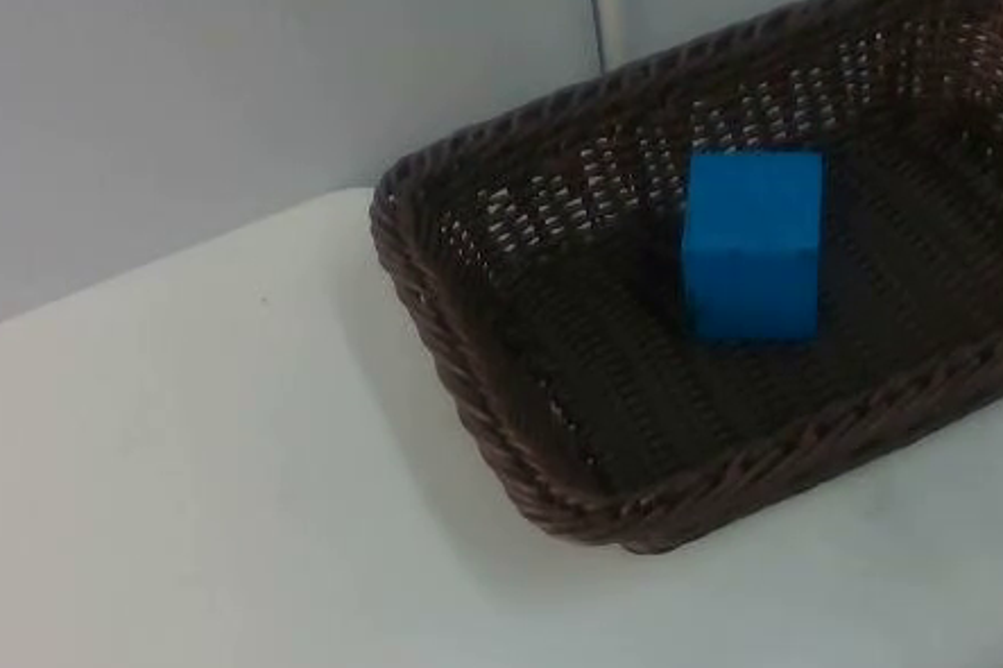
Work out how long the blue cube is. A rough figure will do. 0.07 m
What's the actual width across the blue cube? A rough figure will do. 0.05 m
